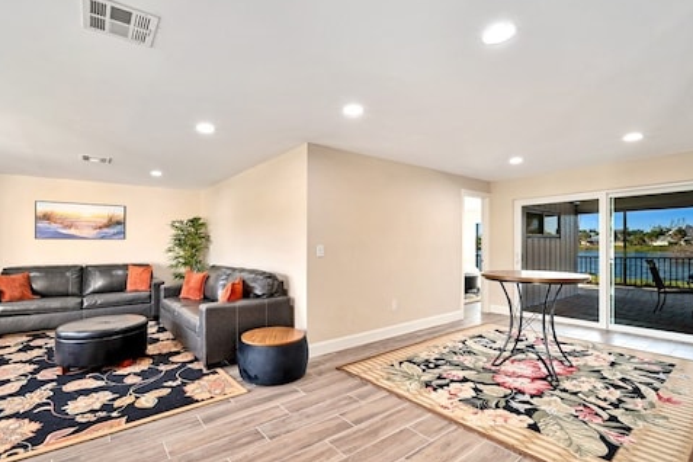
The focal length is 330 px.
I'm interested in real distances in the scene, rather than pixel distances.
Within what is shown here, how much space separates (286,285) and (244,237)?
4.69 ft

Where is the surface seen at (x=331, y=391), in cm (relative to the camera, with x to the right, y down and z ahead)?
(-14, 140, 277)

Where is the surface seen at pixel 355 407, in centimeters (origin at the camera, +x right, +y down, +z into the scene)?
(5, 139, 251)

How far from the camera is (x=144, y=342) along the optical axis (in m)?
3.34

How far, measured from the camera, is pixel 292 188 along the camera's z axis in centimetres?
395

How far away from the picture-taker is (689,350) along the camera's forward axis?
13.4 ft

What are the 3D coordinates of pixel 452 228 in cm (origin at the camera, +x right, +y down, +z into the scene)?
(171, -1, 554)

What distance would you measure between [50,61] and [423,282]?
4.68m

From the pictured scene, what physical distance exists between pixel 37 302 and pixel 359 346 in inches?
184

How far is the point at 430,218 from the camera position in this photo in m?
5.18

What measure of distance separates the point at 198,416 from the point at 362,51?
2754 mm

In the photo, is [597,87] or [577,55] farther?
[597,87]

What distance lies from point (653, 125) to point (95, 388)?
19.1ft

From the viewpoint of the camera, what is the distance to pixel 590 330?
16.3 feet

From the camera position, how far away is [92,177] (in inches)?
210

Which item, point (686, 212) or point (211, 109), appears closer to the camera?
point (211, 109)

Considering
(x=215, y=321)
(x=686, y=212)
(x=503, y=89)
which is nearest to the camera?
(x=503, y=89)

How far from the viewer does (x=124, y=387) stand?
2.70 m

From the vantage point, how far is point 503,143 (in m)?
3.99

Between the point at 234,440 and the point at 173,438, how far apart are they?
415mm

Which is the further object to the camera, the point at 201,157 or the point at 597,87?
the point at 201,157

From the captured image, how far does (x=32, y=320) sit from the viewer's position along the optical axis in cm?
427

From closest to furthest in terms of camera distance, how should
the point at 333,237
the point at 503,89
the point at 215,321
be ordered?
the point at 503,89, the point at 215,321, the point at 333,237
